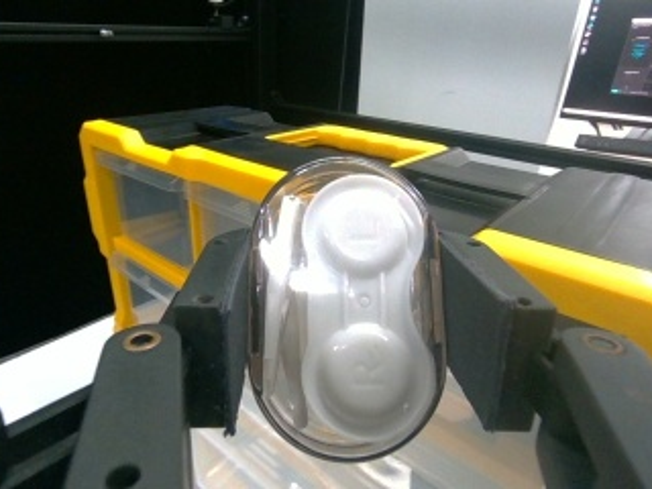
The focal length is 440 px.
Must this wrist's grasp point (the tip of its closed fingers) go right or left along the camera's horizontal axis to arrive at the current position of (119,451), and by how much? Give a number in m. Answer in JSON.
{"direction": "left", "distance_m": 0.026}

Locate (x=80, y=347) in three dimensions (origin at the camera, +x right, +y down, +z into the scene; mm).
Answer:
(-320, 134, 559)

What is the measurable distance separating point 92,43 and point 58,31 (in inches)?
3.86

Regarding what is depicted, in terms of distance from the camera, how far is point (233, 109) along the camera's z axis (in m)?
0.420

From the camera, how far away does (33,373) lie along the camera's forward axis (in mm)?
513

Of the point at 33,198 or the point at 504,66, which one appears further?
the point at 504,66

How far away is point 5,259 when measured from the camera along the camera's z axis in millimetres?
1072

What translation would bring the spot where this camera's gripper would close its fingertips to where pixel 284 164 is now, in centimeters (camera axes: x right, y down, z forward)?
(-2.7, -5.2, 13.9)

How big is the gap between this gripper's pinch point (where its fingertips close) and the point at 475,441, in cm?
13.6

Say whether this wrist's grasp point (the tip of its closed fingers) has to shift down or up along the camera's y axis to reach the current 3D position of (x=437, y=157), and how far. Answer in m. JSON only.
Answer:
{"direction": "up", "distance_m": 0.060}

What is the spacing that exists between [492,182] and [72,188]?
1193 mm

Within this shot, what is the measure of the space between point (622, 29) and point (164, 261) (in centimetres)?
153.9

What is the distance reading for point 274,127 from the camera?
0.355 m

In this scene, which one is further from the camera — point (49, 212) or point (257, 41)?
point (257, 41)

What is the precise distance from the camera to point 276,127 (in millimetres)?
355

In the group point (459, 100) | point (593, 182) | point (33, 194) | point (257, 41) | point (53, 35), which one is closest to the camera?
point (593, 182)

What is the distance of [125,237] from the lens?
0.380 metres

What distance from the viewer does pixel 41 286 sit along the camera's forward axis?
116.5cm

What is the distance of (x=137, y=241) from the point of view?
37.1 cm

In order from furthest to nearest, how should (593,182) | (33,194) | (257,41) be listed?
(257,41) → (33,194) → (593,182)

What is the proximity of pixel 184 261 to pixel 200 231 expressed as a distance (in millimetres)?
42

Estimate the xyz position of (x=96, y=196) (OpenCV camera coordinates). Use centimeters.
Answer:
(-19.4, -4.1, 36.5)

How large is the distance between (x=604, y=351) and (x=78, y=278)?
4.582ft

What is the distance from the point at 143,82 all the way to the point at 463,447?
4.165 feet

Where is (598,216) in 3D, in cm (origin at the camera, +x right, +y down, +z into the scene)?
(11.3, -1.2, 19.0)

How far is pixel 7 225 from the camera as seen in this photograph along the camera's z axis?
3.453 ft

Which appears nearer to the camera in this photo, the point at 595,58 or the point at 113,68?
the point at 113,68
